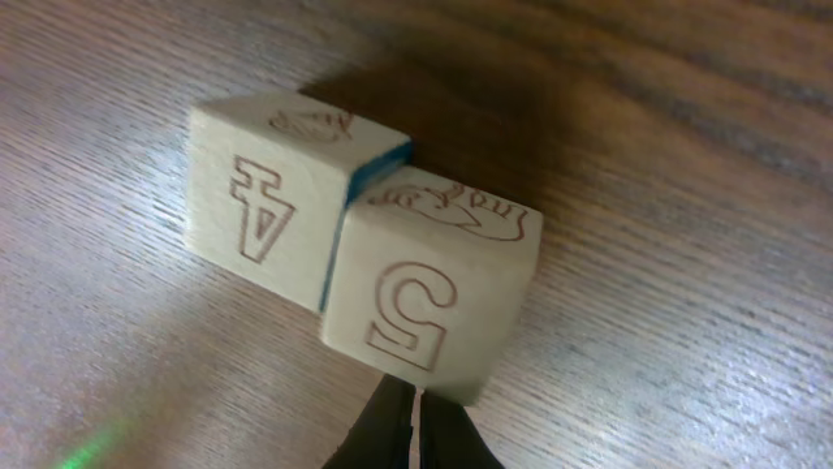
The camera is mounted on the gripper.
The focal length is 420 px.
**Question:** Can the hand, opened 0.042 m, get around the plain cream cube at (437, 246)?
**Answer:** yes

